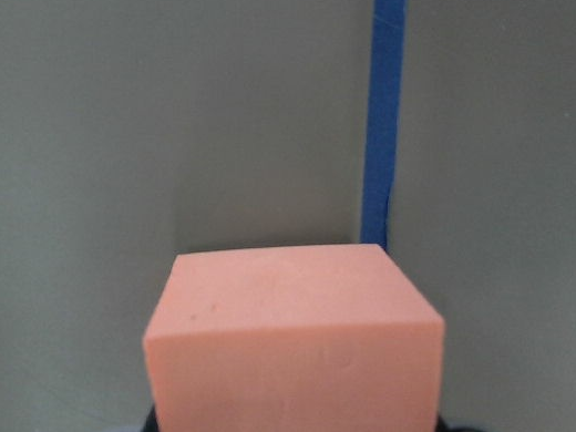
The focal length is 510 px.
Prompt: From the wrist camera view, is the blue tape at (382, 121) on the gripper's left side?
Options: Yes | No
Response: No

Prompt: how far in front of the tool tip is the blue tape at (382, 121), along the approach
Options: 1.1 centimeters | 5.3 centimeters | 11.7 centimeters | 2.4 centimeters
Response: 1.1 centimeters

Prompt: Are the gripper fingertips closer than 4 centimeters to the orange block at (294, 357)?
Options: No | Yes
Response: No

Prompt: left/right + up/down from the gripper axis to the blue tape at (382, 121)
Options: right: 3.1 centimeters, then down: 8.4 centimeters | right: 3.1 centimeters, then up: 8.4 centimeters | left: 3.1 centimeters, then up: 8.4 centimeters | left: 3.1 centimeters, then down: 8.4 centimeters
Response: right: 3.1 centimeters, then up: 8.4 centimeters

